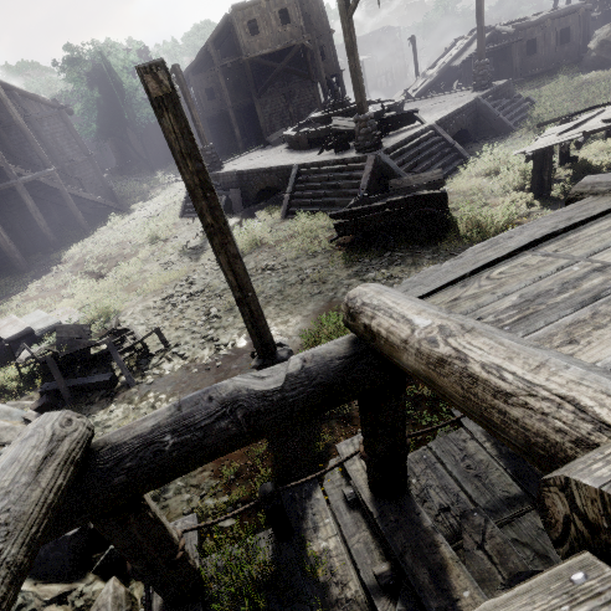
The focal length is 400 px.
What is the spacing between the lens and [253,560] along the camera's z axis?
3798mm

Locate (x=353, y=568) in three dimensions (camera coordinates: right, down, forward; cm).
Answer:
(49, 270, 386)

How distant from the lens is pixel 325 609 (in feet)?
11.6

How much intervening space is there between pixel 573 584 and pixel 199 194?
454 cm

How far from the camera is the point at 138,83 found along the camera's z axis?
38063 mm

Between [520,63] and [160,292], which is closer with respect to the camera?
[160,292]

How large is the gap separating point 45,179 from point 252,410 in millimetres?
25682

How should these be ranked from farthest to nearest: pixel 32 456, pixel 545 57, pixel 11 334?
pixel 545 57 → pixel 11 334 → pixel 32 456

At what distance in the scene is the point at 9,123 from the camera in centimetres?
2380

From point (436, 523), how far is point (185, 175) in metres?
4.52

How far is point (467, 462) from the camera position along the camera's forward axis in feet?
14.4

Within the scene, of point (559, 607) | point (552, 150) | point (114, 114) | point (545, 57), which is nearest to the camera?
point (559, 607)

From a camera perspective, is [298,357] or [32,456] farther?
[298,357]

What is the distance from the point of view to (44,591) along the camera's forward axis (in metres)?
4.27

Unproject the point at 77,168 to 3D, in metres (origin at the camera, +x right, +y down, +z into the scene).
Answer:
(-14.97, -8.91, 27.41)

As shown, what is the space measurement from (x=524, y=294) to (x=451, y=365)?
820 millimetres

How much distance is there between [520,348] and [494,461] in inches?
137

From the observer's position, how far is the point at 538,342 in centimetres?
174

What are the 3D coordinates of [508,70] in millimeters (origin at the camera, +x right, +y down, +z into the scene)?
(14652, -16757, 29574)

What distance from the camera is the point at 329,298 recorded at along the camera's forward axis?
9.31m

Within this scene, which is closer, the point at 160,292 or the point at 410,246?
the point at 410,246

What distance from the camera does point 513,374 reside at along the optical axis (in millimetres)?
1399

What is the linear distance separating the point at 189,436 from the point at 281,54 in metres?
36.5
